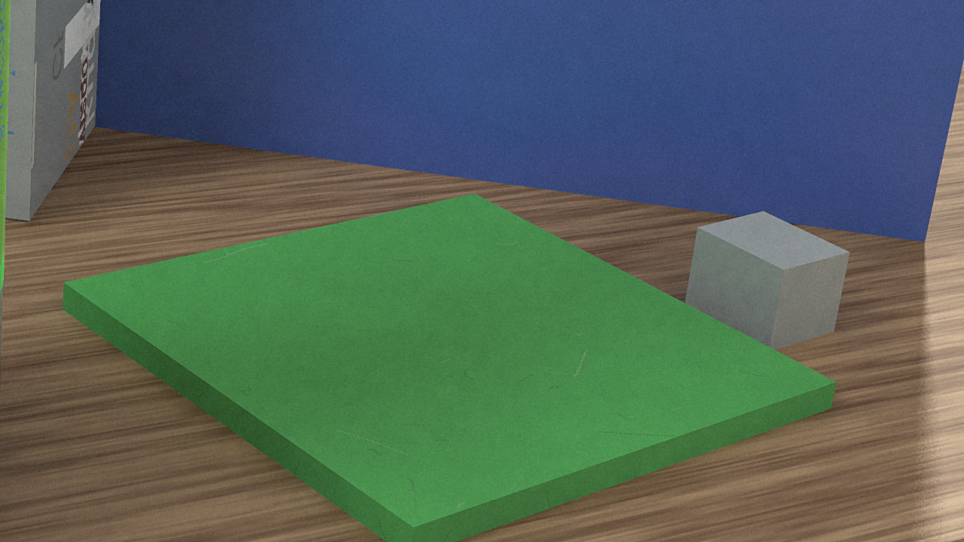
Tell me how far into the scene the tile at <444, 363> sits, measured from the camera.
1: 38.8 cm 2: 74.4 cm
1
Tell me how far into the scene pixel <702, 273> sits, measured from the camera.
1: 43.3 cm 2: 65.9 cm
1
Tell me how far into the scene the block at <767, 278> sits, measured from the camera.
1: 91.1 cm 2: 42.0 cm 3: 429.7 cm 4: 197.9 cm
2
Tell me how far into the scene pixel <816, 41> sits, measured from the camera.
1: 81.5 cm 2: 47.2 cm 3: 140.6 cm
2
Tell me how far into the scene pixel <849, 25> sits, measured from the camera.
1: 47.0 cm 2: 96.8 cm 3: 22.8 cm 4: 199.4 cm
1
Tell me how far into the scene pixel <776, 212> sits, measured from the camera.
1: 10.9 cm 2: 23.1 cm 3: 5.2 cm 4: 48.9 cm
4
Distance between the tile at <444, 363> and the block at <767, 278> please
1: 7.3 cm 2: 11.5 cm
1
